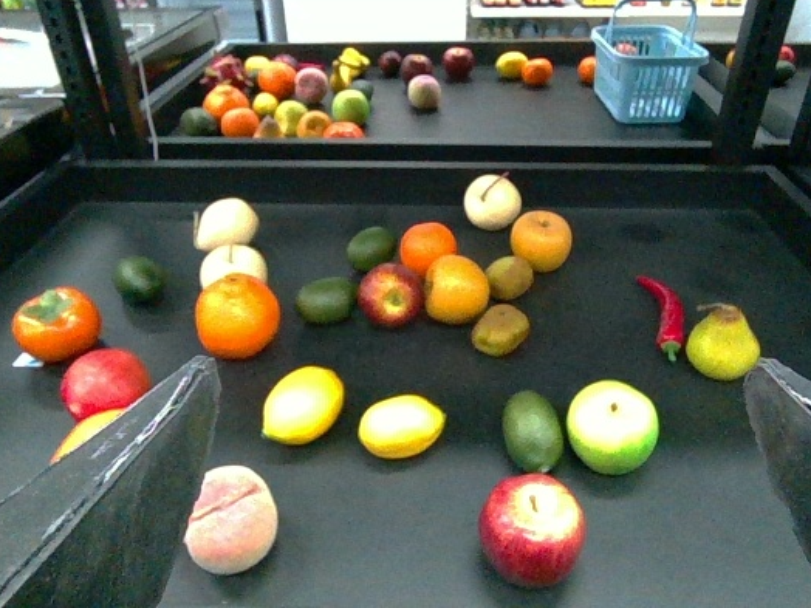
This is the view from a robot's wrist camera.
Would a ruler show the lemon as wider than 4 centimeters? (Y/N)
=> Y.
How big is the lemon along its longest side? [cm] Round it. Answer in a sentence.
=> I'd guess 8 centimeters.
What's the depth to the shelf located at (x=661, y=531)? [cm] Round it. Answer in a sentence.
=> It's roughly 53 centimeters from the lens.
